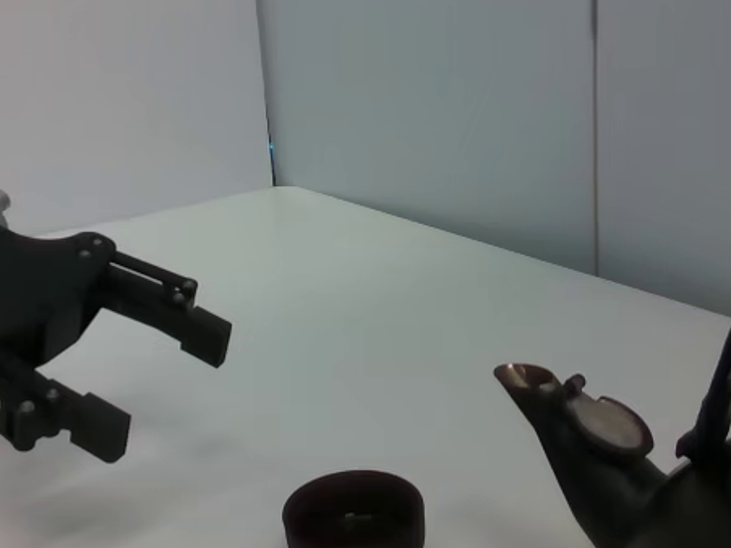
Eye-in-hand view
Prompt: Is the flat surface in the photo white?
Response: Yes, the flat surface is white.

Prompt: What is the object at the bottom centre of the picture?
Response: It is a dark, round, open-topped container resembling a cup or small bowl.

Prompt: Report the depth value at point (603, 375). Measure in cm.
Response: 51.3 cm or so.

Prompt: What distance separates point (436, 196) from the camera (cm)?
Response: About 79.4 cm from the camera.

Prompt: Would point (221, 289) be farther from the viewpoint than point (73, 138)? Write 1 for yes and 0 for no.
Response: 0

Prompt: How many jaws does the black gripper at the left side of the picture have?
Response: Two jaws.

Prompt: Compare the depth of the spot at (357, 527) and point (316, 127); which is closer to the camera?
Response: the spot at (357, 527)

